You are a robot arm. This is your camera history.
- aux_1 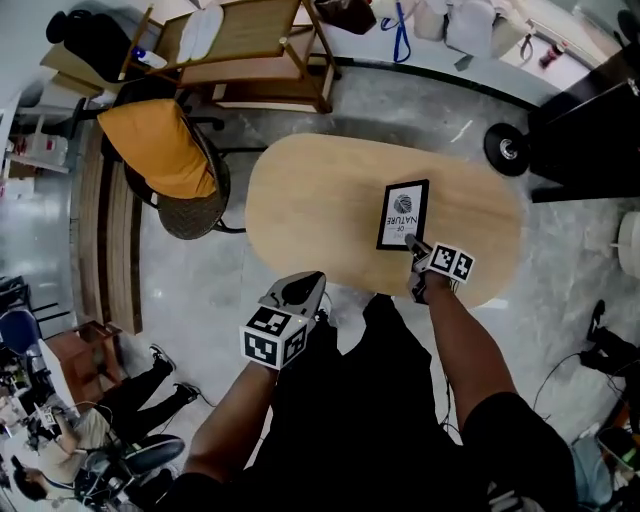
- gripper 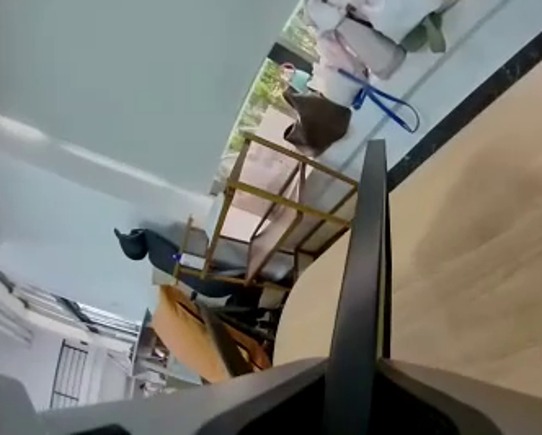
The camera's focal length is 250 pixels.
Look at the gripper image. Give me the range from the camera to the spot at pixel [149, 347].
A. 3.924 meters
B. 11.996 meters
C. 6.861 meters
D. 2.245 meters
D
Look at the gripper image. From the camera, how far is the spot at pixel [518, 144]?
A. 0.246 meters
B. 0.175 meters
B
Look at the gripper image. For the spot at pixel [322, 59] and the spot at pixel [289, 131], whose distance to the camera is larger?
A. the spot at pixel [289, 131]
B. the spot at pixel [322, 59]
A
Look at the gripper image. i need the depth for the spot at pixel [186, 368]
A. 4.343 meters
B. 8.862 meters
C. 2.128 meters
C
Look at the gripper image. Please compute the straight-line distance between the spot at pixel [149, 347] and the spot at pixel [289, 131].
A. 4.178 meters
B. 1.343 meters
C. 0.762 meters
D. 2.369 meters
D
